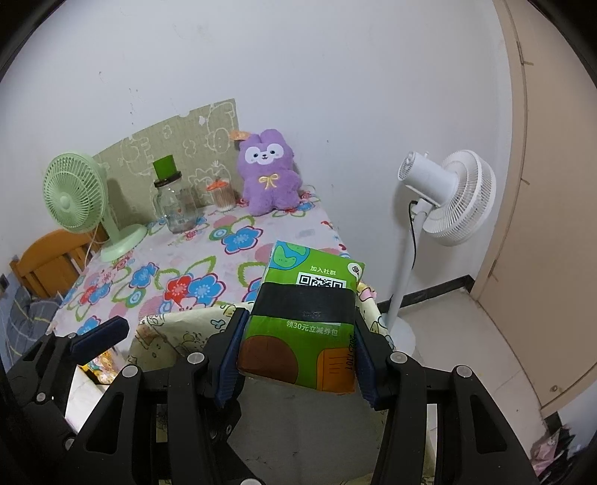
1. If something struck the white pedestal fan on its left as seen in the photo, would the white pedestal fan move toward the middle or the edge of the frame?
the edge
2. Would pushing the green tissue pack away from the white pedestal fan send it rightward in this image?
no
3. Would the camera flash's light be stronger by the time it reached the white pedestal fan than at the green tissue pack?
no
